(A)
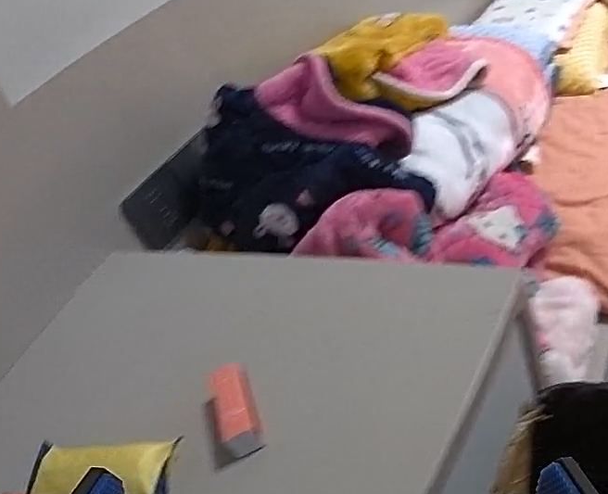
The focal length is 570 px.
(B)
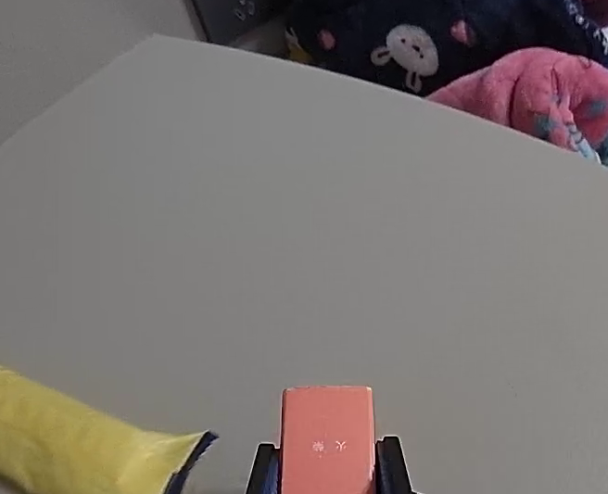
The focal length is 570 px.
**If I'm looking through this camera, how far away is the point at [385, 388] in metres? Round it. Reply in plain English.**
In camera coordinates, the point at [385, 388] has a depth of 0.18 metres.

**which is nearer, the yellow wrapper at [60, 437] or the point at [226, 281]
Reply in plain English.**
Of the yellow wrapper at [60, 437] and the point at [226, 281], the camera is closer to the yellow wrapper at [60, 437].

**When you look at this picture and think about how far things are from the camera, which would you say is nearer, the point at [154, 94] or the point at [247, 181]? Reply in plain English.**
Comparing the point at [154, 94] and the point at [247, 181], the smaller distance from the camera belongs to the point at [247, 181].

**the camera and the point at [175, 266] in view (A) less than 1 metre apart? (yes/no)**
yes

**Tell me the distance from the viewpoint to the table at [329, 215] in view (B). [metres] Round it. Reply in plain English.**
The distance between the lens and the table at [329, 215] in view (B) is 0.24 metres.

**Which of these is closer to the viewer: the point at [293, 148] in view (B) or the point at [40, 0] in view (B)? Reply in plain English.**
Between the point at [293, 148] in view (B) and the point at [40, 0] in view (B), the one closer to the camera is the point at [293, 148] in view (B).

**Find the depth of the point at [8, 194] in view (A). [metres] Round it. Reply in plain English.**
The depth of the point at [8, 194] in view (A) is 0.57 metres.

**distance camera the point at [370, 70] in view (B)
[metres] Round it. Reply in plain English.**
From where the picture was taken, the point at [370, 70] in view (B) is about 0.42 metres away.

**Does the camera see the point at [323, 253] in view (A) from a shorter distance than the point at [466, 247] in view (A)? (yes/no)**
yes

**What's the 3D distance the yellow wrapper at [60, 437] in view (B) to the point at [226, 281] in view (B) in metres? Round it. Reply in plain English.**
The straight-line distance between the yellow wrapper at [60, 437] in view (B) and the point at [226, 281] in view (B) is 0.09 metres.

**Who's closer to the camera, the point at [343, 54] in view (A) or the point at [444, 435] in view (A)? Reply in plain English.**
Of the point at [343, 54] in view (A) and the point at [444, 435] in view (A), the camera is closer to the point at [444, 435] in view (A).

